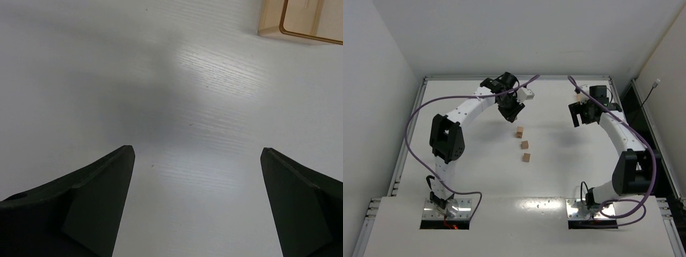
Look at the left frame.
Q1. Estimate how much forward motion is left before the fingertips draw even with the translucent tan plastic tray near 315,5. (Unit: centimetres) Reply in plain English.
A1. Along where the gripper points, the separation between its tips and the translucent tan plastic tray near 315,5 is 18.9 cm.

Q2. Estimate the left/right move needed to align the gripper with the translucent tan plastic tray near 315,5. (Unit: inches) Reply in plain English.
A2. Centering the tool tip on the translucent tan plastic tray near 315,5 calls for a sideways translation of 5.3 in right.

